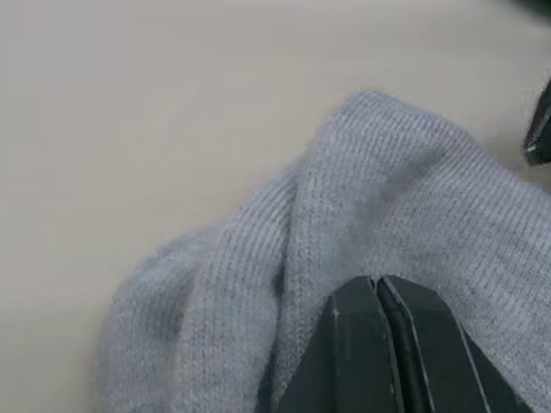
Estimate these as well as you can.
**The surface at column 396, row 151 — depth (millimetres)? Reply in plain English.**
I'd say 112 millimetres.

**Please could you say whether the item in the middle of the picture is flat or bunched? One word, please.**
Bunched

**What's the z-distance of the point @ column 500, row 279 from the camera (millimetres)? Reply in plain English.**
98 millimetres or so.

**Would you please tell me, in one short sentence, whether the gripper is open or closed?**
The gripper is open.

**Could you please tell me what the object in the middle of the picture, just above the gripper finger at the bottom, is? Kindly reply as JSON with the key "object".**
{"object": "grey knitted fabric item"}

